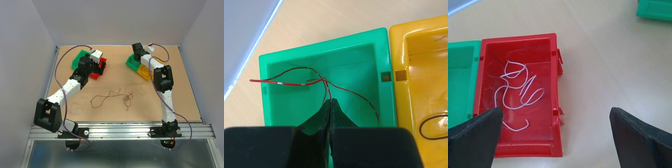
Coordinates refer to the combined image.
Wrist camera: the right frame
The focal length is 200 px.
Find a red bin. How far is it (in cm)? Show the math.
Pixel: (547, 145)
Edge pixels: (517, 36), (519, 156)
Span in the image = √((519 - 517)² + (156 - 36)²) = 120 px
Real span ≈ 17.9 cm
Distance from the camera = focal length · real span / span in the image = 200 · 17.9 / 120 = 29.8 cm
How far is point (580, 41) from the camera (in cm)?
38.1
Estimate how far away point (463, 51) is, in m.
0.322
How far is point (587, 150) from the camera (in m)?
0.318
